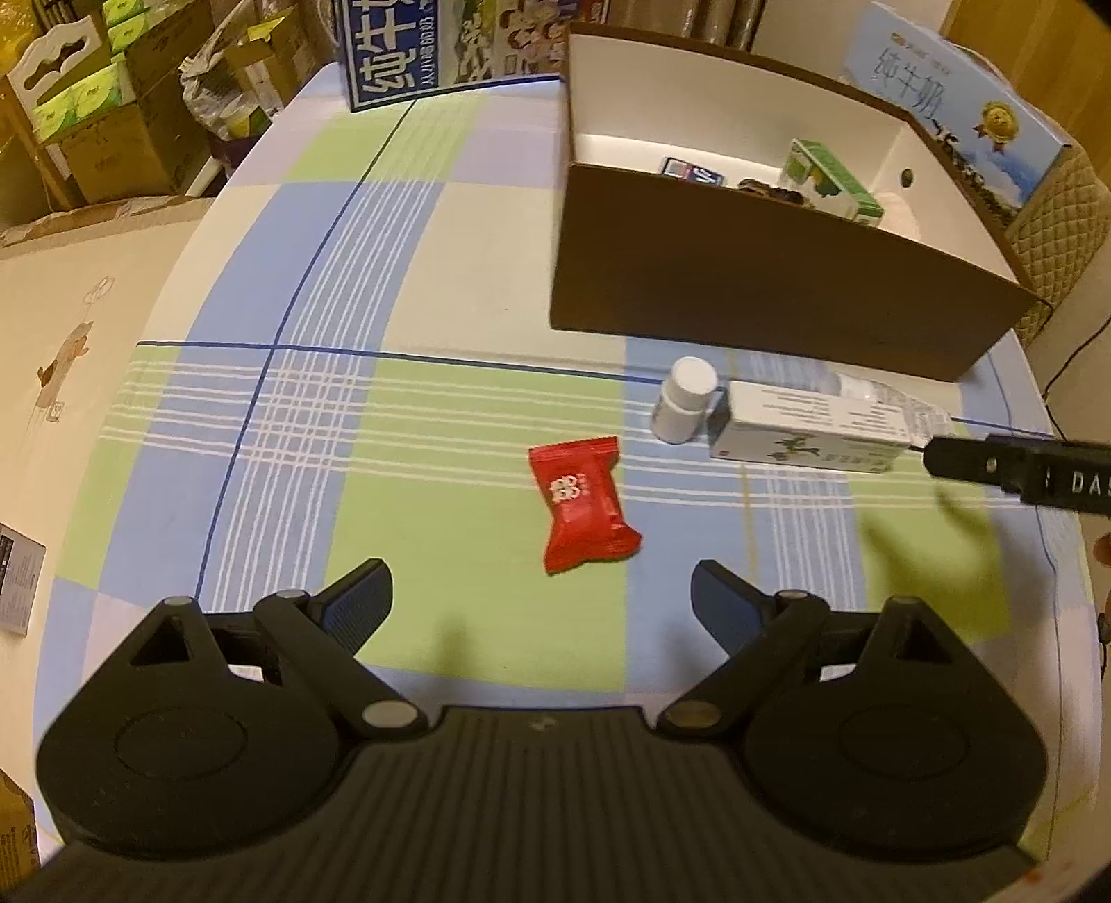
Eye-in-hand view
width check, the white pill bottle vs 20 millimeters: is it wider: yes
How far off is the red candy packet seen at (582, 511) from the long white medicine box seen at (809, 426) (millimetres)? 134 millimeters
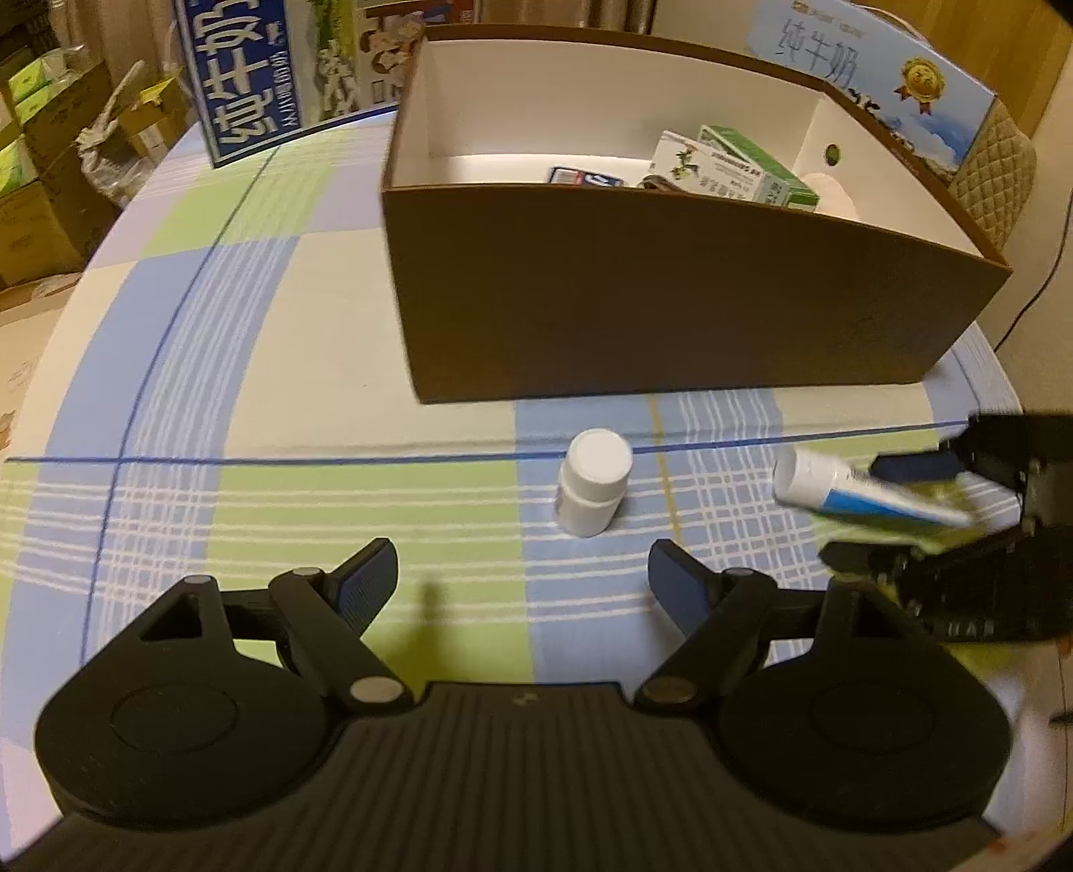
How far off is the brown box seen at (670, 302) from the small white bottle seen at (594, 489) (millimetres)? 82 millimeters
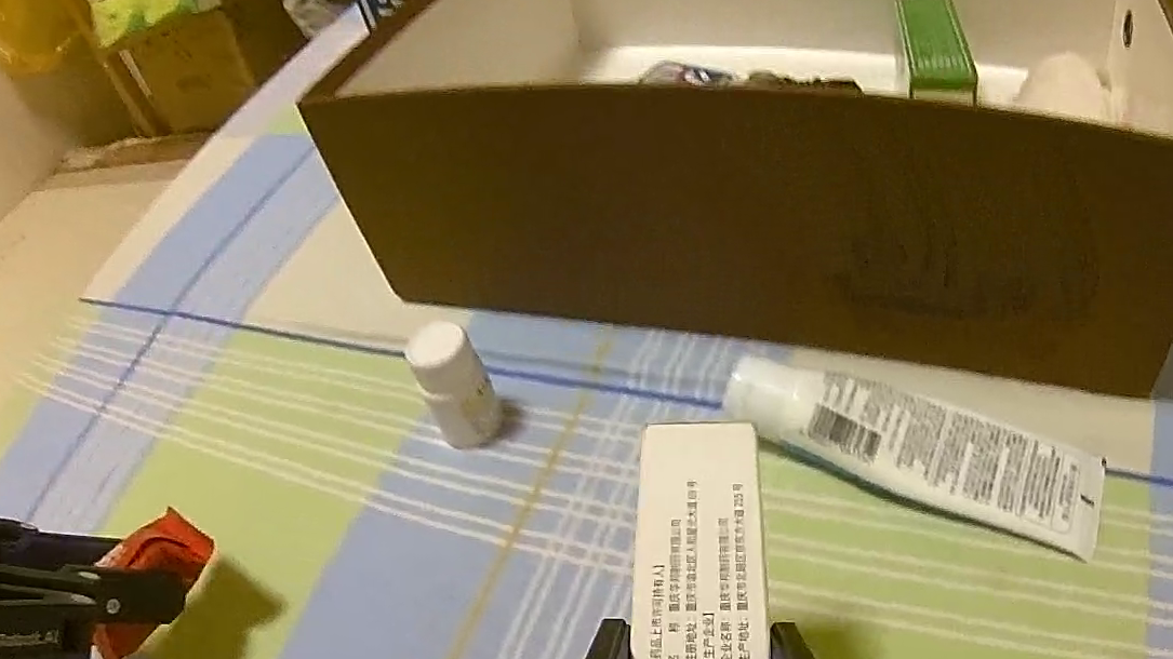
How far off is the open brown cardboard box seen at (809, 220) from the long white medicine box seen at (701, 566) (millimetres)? 161 millimeters
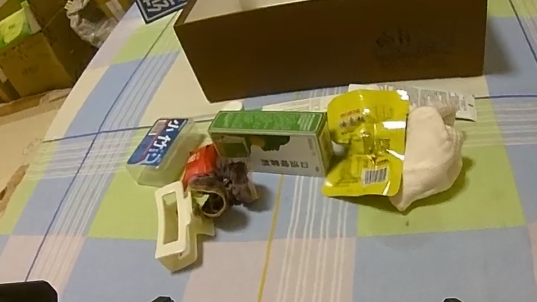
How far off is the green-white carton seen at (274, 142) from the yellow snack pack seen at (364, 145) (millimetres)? 83 millimeters
